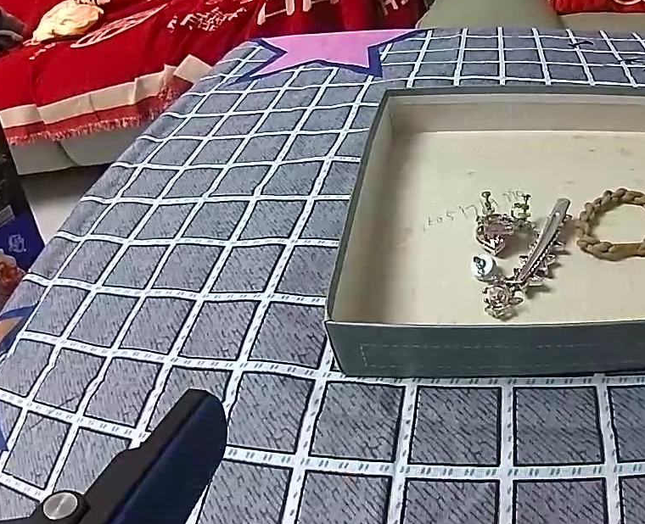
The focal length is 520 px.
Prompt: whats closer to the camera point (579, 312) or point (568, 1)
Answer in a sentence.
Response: Comparing point (579, 312) with point (568, 1), the nearer to the camera is point (579, 312).

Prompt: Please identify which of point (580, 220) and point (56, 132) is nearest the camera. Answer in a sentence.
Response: Of point (580, 220) and point (56, 132), the lower depth value goes to point (580, 220).

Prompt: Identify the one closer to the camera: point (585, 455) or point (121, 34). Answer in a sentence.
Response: Weighing point (585, 455) against point (121, 34) for camera distance, the nearer is point (585, 455).

